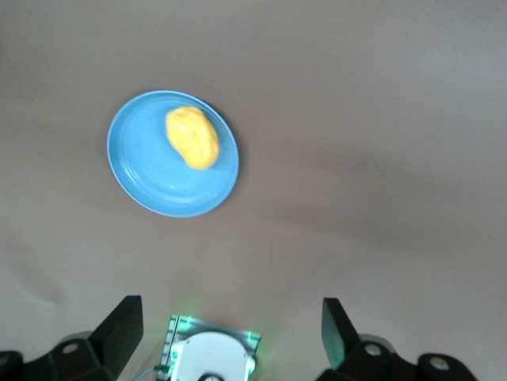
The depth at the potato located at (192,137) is 41.4 cm.
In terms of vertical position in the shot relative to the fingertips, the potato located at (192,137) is further up.
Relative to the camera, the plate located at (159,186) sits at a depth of 49.6 cm.
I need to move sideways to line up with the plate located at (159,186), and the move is 14.1 cm to the left.
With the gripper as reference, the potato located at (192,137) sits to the left.
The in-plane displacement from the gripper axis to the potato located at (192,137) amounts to 7.2 cm to the left and 10.3 cm up.
